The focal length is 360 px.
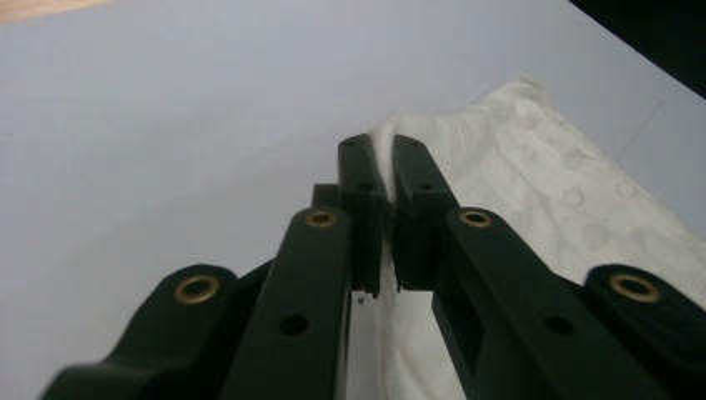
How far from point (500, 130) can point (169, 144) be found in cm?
22.6

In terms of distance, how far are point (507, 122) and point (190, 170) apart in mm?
228

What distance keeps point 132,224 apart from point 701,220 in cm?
39.2

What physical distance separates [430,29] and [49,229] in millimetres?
309

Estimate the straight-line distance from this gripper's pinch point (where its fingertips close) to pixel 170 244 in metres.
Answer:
0.11

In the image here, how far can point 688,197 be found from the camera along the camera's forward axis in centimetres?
29.2

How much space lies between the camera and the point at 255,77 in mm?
238

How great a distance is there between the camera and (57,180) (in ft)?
0.56

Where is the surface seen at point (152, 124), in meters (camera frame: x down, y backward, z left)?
(-0.042, -0.200, 0.111)

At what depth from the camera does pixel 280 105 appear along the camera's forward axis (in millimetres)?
231

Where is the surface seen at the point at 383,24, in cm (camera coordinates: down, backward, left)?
(-15.0, -30.7, -2.7)

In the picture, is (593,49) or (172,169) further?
(593,49)

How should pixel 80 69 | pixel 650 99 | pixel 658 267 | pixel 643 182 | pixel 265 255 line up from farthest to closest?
pixel 650 99 > pixel 643 182 > pixel 658 267 > pixel 80 69 > pixel 265 255

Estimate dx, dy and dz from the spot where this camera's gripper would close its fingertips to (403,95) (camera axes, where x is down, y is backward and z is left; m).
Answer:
(-0.072, -0.157, -0.033)

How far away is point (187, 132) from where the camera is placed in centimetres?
20.3

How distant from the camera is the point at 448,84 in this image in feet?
0.94

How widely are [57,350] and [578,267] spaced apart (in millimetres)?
269

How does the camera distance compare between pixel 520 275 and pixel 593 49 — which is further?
pixel 593 49

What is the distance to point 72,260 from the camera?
0.507ft

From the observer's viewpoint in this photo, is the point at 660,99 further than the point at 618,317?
Yes

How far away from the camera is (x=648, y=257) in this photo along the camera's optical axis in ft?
0.80

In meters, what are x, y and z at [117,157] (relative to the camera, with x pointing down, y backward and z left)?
(-0.022, -0.184, 0.121)

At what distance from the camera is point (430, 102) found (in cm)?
26.8

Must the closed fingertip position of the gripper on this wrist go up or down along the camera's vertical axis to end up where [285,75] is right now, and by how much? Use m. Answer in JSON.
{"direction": "up", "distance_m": 0.080}

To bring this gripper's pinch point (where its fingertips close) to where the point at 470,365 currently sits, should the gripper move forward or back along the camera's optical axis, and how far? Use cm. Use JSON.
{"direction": "back", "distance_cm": 3.7}

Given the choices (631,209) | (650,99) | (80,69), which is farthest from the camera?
(650,99)

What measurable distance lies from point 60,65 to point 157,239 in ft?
0.41
